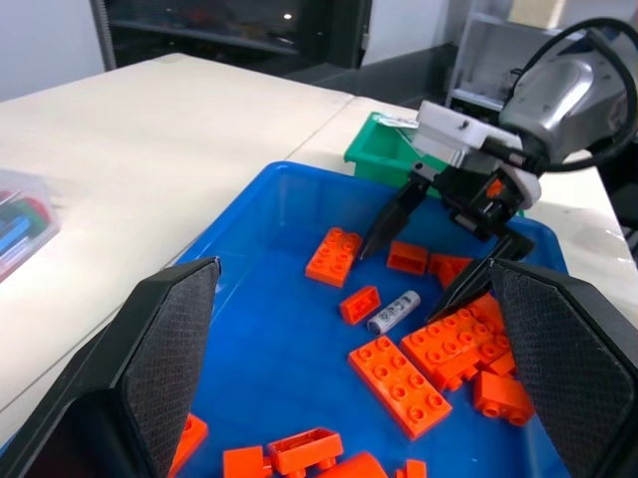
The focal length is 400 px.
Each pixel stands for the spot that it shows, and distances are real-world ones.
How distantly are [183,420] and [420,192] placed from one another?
0.870 feet

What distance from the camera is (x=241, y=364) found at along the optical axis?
24.1 cm

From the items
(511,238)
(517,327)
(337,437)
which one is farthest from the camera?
(511,238)

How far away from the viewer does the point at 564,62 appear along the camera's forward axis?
25.5 cm

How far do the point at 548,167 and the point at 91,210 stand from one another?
0.38 m

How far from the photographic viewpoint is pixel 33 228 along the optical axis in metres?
0.31

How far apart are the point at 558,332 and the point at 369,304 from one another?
21.5cm

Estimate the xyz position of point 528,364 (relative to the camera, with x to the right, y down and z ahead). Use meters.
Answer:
(0.045, 0.027, 0.083)

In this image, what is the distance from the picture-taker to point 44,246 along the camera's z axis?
0.32 meters

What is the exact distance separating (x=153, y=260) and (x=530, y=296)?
295 mm

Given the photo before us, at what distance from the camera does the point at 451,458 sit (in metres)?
0.21

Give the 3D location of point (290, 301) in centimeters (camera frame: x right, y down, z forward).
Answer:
(-2.0, 4.4, 28.8)

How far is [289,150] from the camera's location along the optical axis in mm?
508

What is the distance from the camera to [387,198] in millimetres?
323

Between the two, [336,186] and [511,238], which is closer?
[511,238]

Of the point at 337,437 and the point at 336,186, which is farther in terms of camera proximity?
the point at 336,186

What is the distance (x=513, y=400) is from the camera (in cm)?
22.5

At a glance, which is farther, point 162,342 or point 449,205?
point 449,205

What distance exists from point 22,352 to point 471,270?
0.975ft

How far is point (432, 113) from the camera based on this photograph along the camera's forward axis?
22.3 cm

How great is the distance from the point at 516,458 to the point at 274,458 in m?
0.13

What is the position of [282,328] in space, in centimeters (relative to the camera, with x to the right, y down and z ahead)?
(-2.4, 6.0, 26.8)

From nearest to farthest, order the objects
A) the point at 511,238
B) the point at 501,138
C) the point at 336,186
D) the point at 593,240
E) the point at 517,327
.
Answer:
the point at 517,327, the point at 501,138, the point at 511,238, the point at 336,186, the point at 593,240
